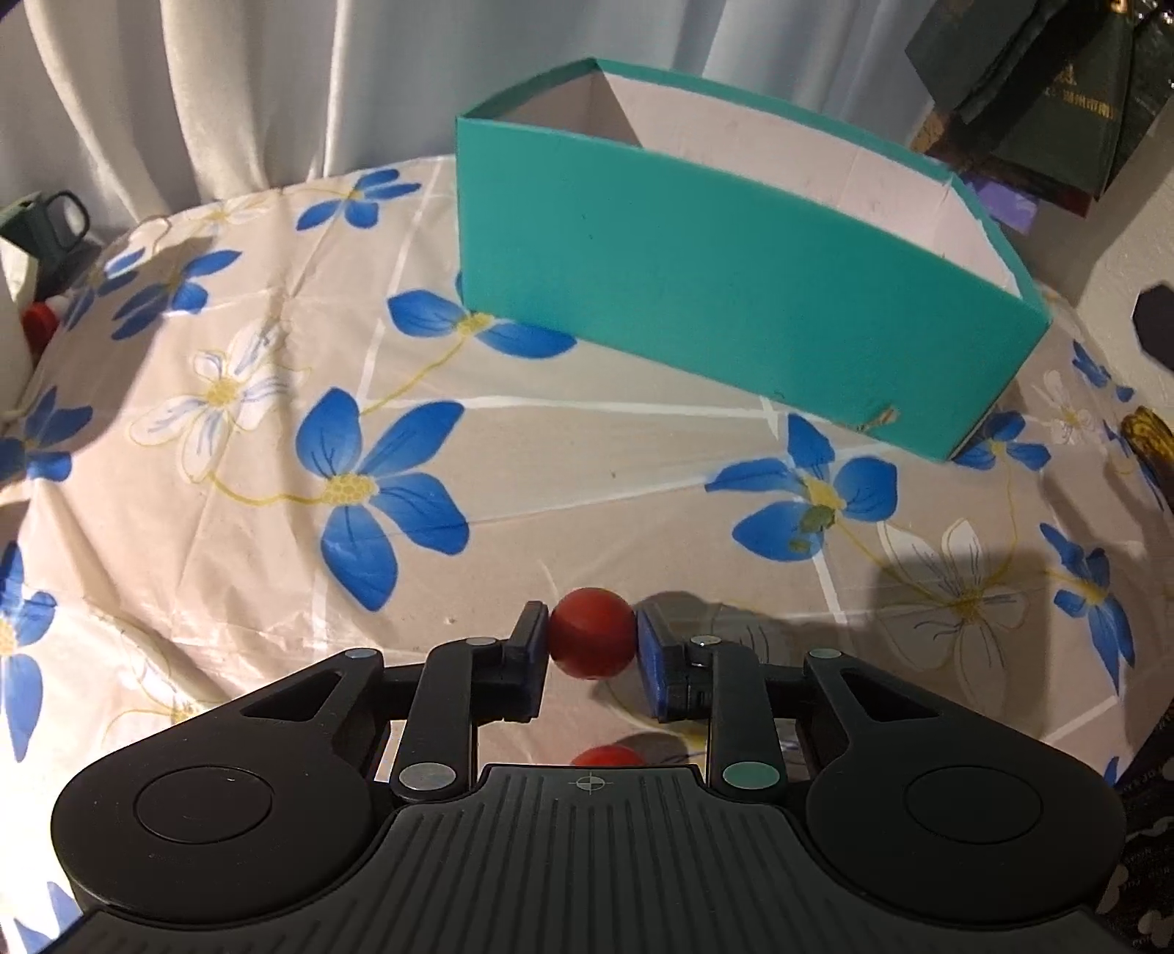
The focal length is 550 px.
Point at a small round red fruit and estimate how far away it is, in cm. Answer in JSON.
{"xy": [593, 628], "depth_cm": 13.1}
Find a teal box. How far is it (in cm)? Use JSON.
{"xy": [734, 294], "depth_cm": 22.8}
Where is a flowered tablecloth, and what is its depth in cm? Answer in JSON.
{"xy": [367, 470], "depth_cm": 21.9}
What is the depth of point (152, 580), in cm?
17.4
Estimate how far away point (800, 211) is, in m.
0.186
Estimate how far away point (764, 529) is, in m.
0.222
